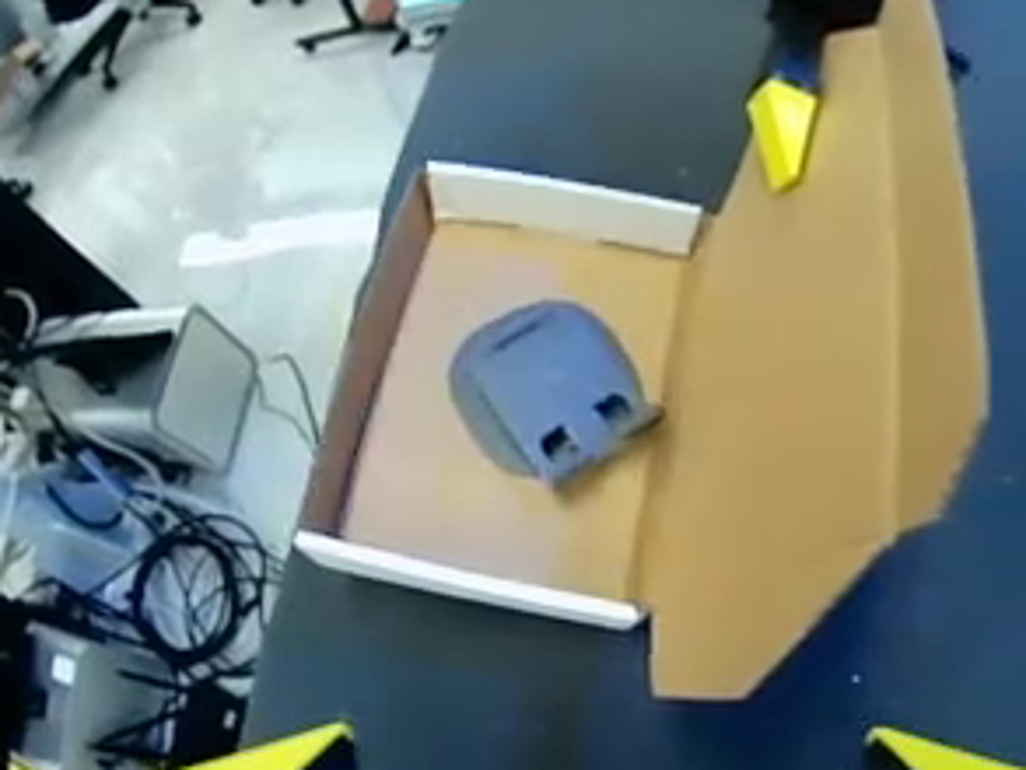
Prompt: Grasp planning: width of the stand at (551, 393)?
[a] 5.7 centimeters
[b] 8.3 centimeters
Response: [b] 8.3 centimeters

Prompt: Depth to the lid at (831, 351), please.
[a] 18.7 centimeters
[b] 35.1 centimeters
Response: [a] 18.7 centimeters

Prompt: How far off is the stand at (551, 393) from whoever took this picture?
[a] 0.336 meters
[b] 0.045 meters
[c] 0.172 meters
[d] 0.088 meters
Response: [a] 0.336 meters

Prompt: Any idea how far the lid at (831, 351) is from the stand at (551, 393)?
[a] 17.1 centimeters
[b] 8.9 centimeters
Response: [a] 17.1 centimeters

